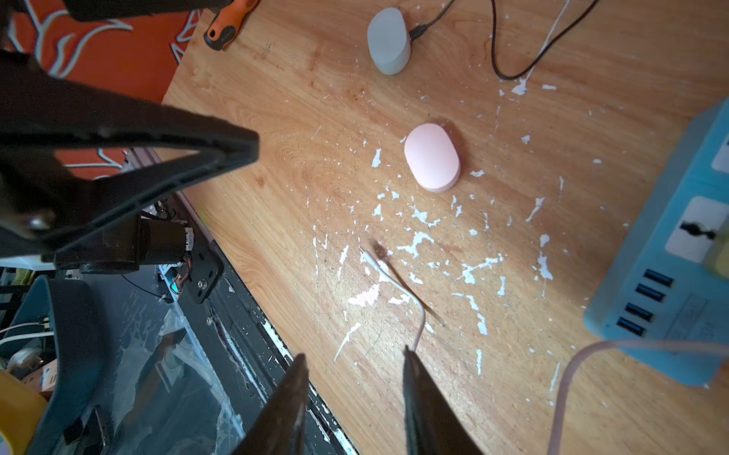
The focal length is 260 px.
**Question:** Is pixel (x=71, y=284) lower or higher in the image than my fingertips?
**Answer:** higher

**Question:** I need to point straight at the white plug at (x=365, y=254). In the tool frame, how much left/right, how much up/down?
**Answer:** right 0.8 centimeters; down 6.3 centimeters

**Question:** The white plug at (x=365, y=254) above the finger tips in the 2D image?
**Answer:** yep

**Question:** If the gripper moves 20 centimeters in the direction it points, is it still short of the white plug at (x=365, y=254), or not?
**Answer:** nope

